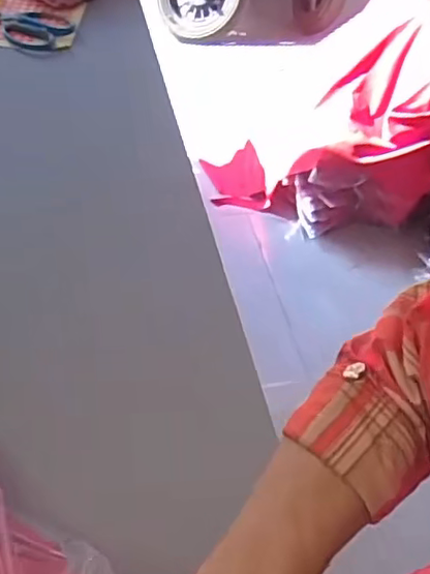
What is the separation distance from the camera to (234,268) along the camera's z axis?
1.791 meters

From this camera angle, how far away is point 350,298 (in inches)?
71.86

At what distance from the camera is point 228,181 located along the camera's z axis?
1.791 metres

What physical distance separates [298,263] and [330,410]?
146.7 cm

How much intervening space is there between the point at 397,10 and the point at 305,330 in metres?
0.888

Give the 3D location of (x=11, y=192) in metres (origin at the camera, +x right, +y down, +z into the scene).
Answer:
(-0.248, -0.115, 0.743)

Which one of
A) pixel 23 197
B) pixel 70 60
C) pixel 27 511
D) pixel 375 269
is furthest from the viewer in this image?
pixel 375 269

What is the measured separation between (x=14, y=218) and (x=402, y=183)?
1.159 m

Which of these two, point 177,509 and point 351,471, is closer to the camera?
point 351,471

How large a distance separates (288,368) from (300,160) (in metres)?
0.657

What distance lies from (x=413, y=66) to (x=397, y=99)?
86 millimetres

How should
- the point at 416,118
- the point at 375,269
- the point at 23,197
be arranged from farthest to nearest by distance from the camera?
the point at 375,269
the point at 416,118
the point at 23,197

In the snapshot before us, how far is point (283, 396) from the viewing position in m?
1.923

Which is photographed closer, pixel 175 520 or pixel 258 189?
pixel 175 520

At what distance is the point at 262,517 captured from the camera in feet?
0.987

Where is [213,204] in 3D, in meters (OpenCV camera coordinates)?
(-0.006, -0.238, 1.794)

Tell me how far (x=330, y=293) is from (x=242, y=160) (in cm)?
45.6

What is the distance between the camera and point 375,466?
12.23 inches

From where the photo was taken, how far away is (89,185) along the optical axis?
779 mm

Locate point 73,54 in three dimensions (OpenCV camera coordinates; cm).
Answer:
(-19.7, -32.6, 85.4)

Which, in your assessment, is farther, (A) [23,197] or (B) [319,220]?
(B) [319,220]

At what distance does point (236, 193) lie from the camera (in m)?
1.786

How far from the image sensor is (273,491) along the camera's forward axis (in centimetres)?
31.0
